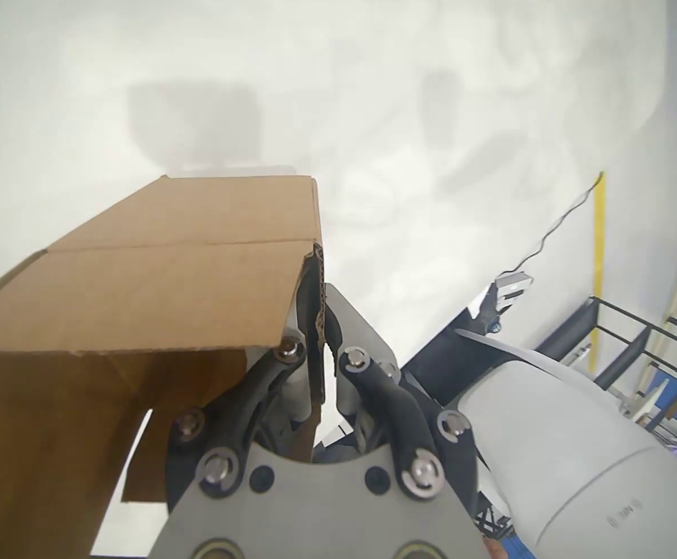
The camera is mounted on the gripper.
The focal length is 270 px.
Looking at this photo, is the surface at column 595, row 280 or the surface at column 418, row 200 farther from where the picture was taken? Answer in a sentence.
The surface at column 595, row 280 is more distant.

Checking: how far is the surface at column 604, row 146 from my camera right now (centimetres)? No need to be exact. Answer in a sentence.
It's roughly 34 cm from the lens.

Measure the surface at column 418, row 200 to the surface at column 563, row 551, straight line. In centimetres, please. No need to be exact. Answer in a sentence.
I get 41 cm.

